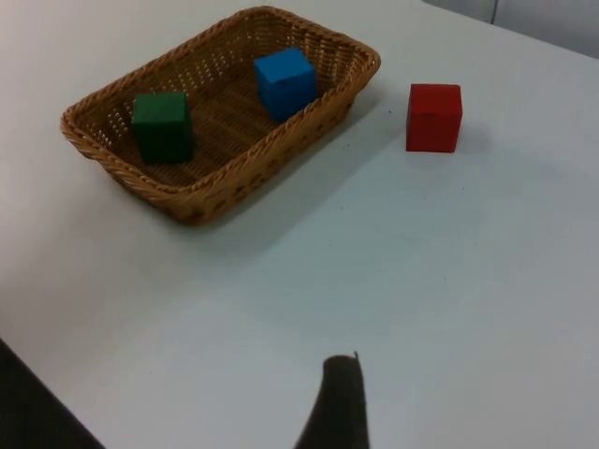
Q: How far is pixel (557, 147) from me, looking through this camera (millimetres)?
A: 587 mm.
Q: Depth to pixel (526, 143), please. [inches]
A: Its depth is about 23.3 in.
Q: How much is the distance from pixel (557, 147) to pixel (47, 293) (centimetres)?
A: Just about 50.7 cm.
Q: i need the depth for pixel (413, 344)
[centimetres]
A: About 44.2 cm from the camera.
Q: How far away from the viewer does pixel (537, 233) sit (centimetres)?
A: It's 51.1 cm away.
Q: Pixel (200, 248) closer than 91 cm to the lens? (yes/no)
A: Yes
